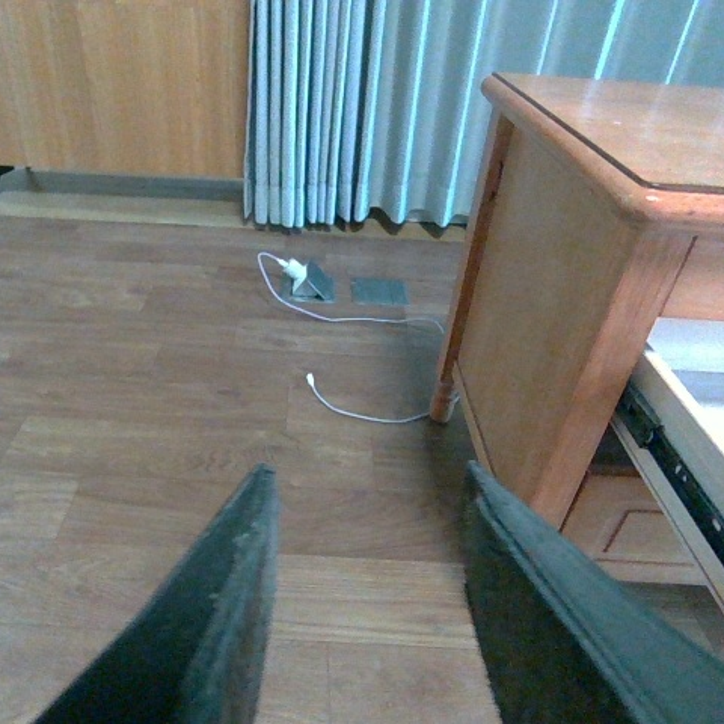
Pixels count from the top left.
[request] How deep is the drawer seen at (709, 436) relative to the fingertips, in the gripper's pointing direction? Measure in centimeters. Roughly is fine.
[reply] 22 centimeters
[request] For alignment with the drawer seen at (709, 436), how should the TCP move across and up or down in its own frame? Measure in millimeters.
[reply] 247 millimeters right / 153 millimeters down
